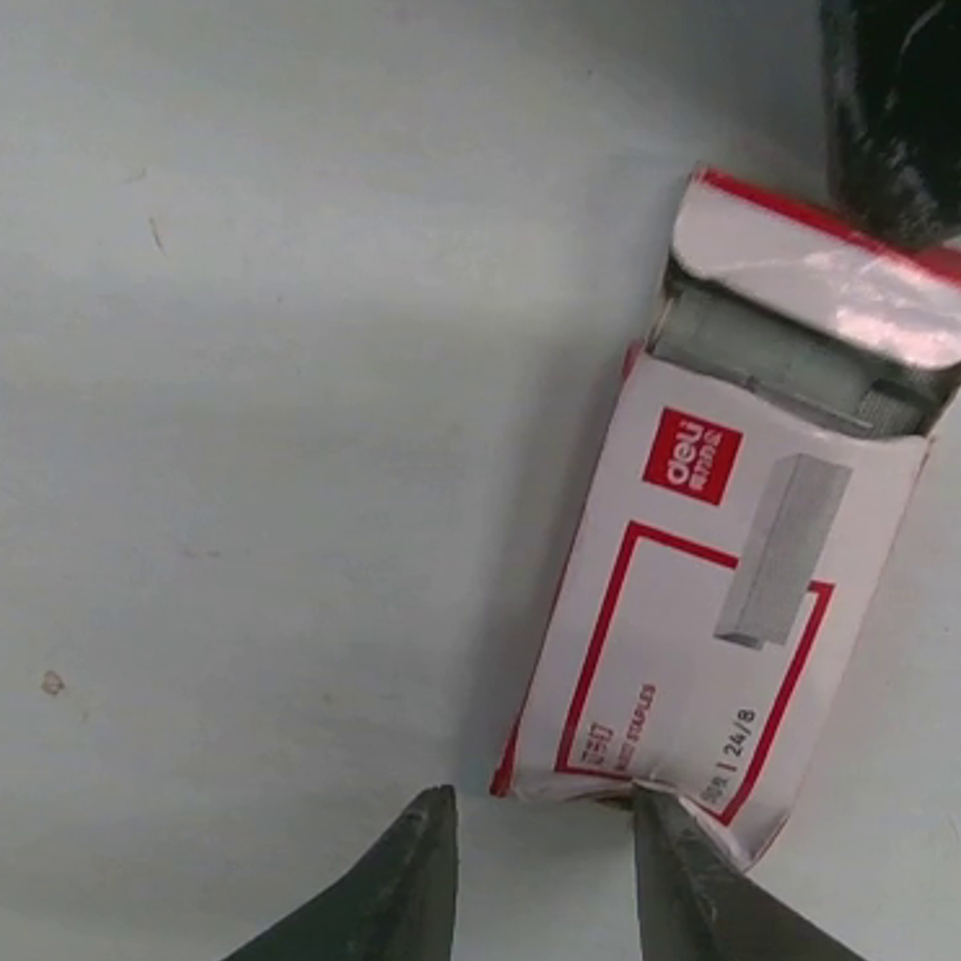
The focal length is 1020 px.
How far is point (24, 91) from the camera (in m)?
0.130
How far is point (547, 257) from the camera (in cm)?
12.8
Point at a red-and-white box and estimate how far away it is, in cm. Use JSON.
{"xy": [739, 519], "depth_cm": 12.5}
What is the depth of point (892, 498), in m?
0.123
